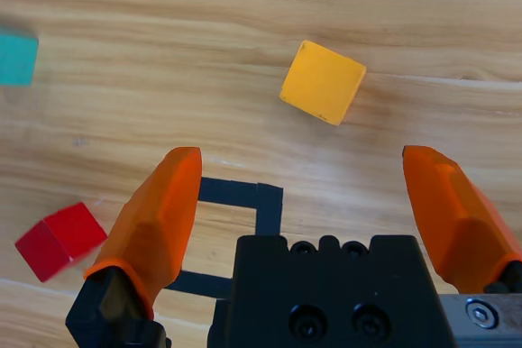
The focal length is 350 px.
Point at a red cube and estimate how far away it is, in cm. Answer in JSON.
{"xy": [60, 240], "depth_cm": 27.0}
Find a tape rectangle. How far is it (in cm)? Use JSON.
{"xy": [269, 205], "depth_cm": 26.7}
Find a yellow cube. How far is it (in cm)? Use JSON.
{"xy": [323, 82], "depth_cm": 20.5}
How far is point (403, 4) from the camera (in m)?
0.23
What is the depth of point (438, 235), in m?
0.11
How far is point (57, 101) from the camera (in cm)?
29.7
